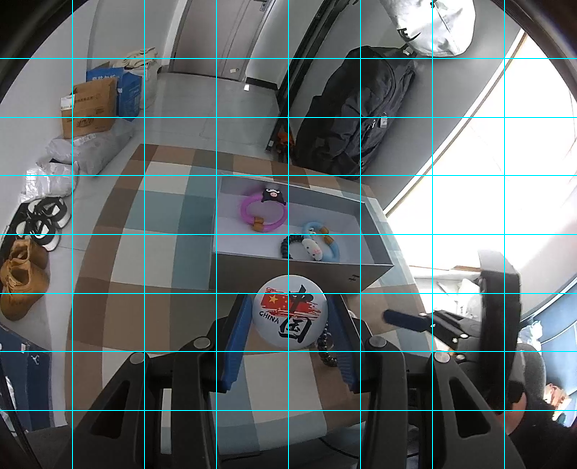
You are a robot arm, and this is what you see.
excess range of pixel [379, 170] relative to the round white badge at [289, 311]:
44 centimeters.
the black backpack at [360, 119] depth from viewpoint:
45 centimeters.
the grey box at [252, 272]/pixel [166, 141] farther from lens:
Pixel [166, 141].
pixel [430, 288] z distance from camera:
105 centimeters.
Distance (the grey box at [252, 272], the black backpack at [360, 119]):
47 centimeters.
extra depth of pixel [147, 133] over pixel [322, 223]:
62 centimeters.
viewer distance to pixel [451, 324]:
18 centimeters.
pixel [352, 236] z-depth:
29 centimeters.
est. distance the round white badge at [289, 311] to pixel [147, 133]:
127 centimeters.
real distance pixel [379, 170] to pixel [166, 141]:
100 centimeters.
